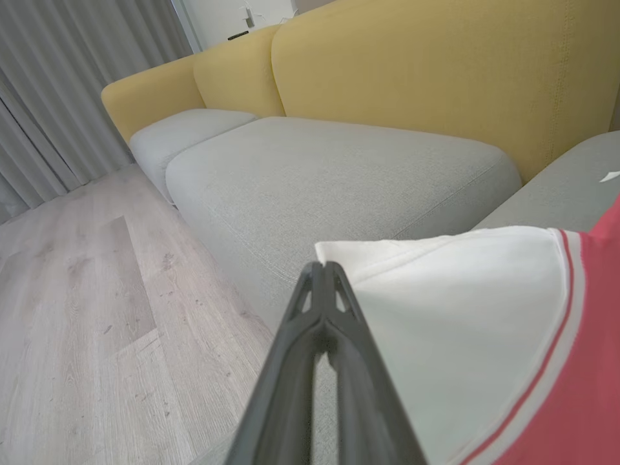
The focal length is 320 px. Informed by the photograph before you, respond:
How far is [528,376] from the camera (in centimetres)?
14.4

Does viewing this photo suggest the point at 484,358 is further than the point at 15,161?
No

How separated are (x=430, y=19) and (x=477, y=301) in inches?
29.53

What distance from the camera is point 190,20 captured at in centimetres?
261.4

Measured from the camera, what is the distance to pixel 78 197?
8.290 feet

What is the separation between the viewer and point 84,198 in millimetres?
2442

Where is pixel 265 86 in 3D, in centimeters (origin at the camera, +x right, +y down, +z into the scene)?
(-19.6, -65.2, 143.6)

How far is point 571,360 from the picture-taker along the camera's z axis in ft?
0.485

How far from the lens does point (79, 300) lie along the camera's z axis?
1.234 meters

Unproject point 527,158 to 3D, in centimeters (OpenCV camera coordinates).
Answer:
(45.9, -15.7, 64.6)

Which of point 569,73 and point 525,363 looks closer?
point 525,363

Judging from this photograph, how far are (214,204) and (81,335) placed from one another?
72.9 centimetres

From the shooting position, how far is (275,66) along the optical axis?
4.335 ft

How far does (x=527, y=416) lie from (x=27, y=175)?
3478 millimetres

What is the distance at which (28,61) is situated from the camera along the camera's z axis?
2388mm

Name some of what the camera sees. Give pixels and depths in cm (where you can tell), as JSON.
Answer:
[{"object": "yellow backrest", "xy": [456, 70], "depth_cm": 68.6}, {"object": "white panel", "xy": [456, 309]}]

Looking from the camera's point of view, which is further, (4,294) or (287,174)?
(4,294)

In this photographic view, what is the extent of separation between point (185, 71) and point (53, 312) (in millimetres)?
1731
